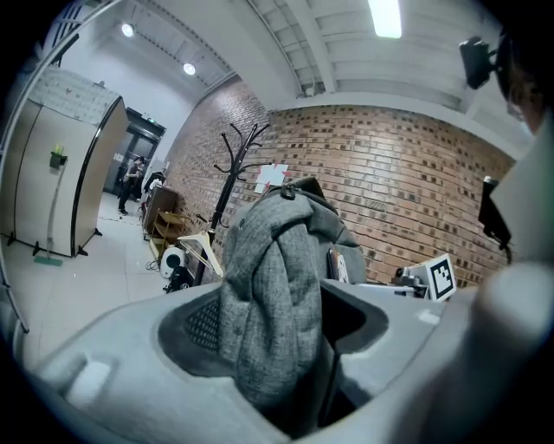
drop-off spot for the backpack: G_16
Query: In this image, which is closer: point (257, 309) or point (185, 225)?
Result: It's point (257, 309).
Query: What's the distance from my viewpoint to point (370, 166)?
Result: It's roughly 78.9 centimetres from the lens.
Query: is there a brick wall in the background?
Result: yes, there's a brick wall at the back of the room.
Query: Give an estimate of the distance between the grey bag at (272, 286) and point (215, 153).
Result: Just about 228.8 centimetres.
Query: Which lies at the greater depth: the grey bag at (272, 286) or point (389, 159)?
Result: Point (389, 159) is more distant.
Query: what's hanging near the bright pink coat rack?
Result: the coat rack is black, not pink
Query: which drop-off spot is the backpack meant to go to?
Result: it goes to G_16
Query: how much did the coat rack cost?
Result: can't tell from the photo
